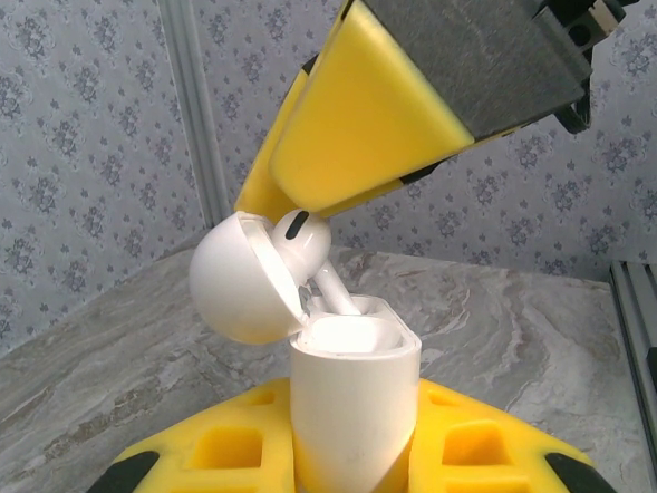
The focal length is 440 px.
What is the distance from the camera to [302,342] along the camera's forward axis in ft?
0.224

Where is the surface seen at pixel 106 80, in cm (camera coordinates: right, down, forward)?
(-34.3, -25.6, 68.0)

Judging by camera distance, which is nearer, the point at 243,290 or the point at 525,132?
the point at 243,290

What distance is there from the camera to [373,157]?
8.9 cm

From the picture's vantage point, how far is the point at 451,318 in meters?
0.555

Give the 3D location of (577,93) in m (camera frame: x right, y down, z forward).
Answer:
(0.055, -0.034, 0.094)

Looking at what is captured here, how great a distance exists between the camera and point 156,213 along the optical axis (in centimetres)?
80.0

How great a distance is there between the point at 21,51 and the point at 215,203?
0.414m

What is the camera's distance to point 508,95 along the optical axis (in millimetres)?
88

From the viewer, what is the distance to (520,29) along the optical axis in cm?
9.0

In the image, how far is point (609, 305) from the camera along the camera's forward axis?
1.811 feet

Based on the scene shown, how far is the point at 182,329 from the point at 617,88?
657 mm

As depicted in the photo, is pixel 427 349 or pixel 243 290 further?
pixel 427 349

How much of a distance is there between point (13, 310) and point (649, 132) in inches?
34.75

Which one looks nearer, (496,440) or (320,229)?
(496,440)

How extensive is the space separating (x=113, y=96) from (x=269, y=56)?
0.847 ft

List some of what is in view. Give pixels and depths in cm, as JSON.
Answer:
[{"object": "open charging case", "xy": [349, 388], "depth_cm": 6.2}, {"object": "white earbud", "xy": [301, 241], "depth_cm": 9.6}]

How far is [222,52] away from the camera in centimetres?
77.5
